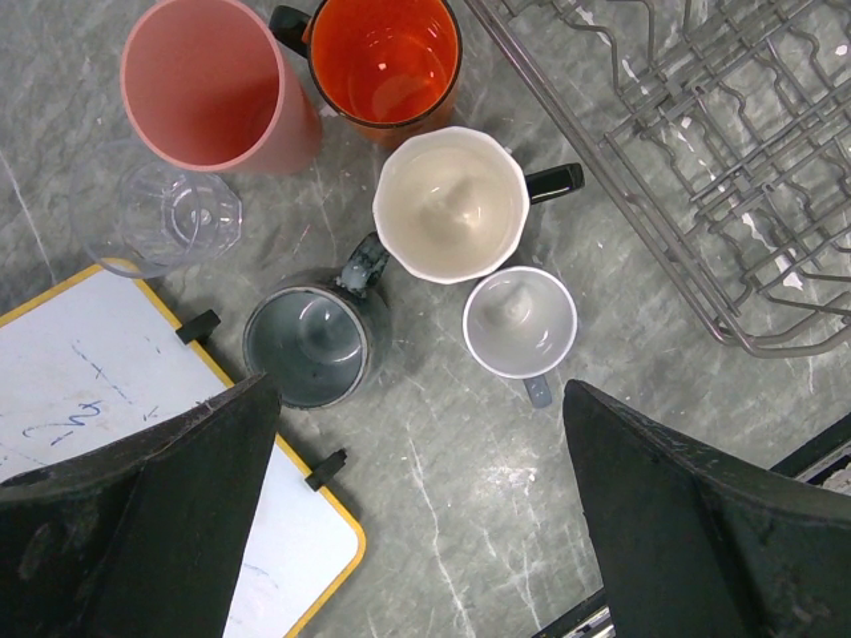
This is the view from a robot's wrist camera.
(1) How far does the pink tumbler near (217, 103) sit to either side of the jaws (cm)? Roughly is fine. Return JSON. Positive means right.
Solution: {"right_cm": -14}
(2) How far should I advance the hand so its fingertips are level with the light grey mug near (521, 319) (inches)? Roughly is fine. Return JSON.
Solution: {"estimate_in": 7}
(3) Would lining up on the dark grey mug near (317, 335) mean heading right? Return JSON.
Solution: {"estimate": false}
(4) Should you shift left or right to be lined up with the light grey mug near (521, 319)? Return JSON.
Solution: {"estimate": "right"}
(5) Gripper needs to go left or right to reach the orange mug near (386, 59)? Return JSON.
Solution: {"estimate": "left"}
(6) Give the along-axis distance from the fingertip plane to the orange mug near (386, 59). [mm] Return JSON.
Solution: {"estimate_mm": 303}
